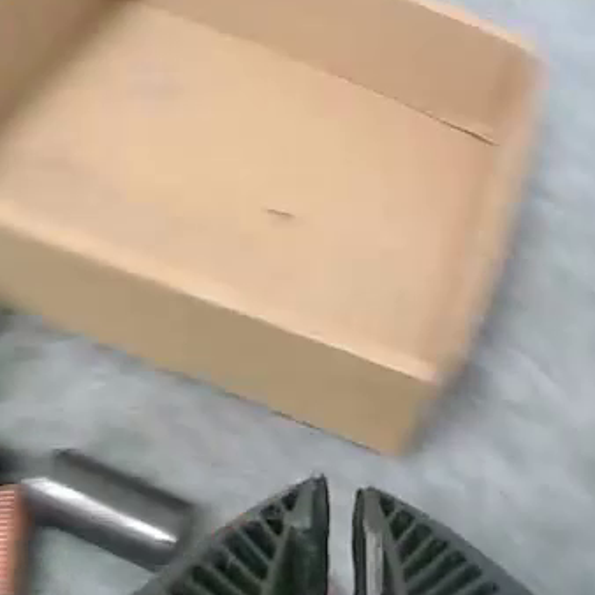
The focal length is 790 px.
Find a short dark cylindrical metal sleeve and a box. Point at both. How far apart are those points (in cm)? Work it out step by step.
Short dark cylindrical metal sleeve: pixel (111, 509), depth ~ 18.8 cm
Box: pixel (210, 148), depth ~ 29.3 cm
Difference across the image ~ 11.1 cm
Depth difference = 29.3 - 18.8 = 10.5 cm
Distance = sqrt(difference across the image**2 + depth difference**2) = sqrt(11.1**2 + 10.5**2) = 15.3 cm
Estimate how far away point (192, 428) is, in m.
0.211
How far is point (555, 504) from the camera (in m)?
0.238
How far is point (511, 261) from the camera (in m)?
0.300
